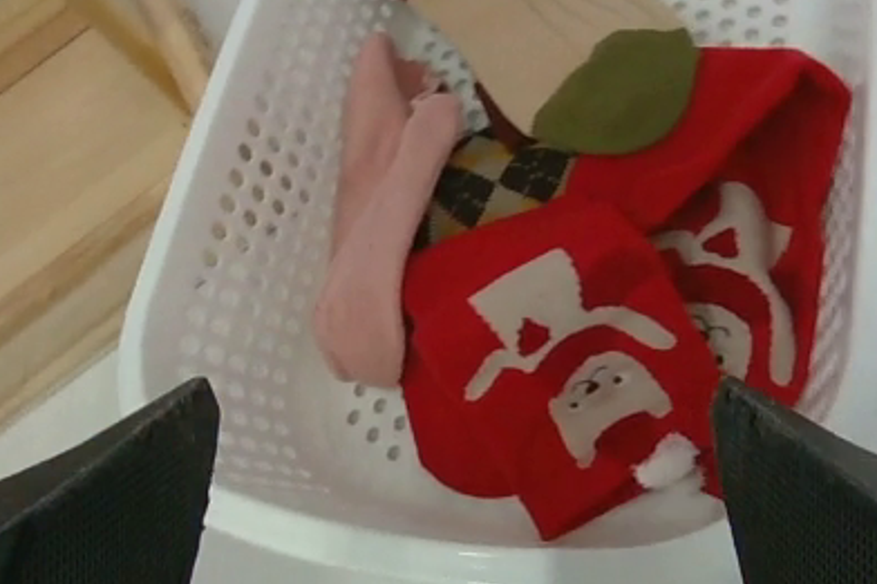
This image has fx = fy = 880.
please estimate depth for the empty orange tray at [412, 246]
Not found.
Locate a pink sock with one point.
[368, 238]
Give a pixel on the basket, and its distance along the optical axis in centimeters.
[189, 305], 31.4 cm
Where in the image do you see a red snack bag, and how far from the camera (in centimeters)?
No red snack bag visible.
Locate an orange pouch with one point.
Not in frame.
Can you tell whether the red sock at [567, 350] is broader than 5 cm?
Yep.
